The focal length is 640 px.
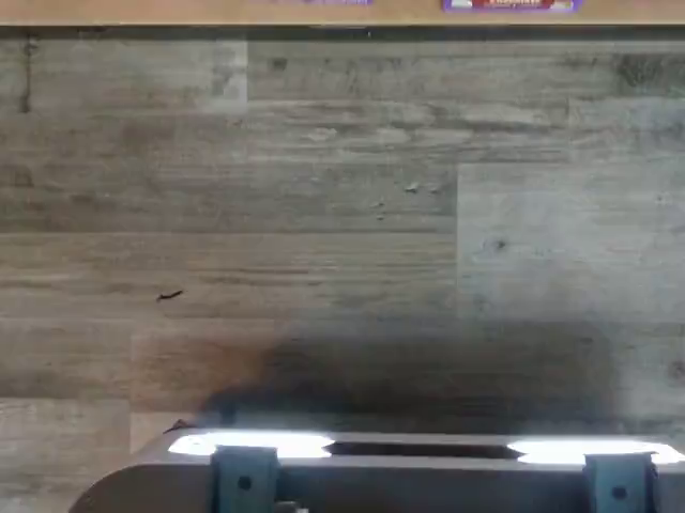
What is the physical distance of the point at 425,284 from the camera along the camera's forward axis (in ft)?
2.495

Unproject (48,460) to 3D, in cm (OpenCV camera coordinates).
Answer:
(-36.6, 23.2, 78.6)

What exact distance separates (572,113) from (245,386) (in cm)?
49.8

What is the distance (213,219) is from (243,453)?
41.2 cm

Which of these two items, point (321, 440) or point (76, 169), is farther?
point (76, 169)

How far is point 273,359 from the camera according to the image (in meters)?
0.771

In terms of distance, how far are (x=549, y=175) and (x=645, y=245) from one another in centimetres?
13.6

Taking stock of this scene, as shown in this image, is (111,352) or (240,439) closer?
(240,439)

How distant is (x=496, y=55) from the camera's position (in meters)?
0.752

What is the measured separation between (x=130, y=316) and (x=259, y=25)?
1.216ft

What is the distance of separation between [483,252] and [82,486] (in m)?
0.556

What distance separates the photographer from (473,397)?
759 mm

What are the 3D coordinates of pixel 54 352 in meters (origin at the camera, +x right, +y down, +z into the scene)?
(-0.359, 0.101, 0.784)

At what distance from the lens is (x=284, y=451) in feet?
1.464

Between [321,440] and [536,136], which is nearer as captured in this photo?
[321,440]

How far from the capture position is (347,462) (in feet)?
1.432

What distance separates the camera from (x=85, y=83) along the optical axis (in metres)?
0.778

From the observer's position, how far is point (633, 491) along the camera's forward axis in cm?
40.6

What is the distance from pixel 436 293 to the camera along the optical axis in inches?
29.92

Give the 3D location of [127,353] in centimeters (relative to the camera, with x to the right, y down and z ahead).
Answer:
(-26.9, 10.2, 78.0)

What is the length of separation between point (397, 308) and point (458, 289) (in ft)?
0.247
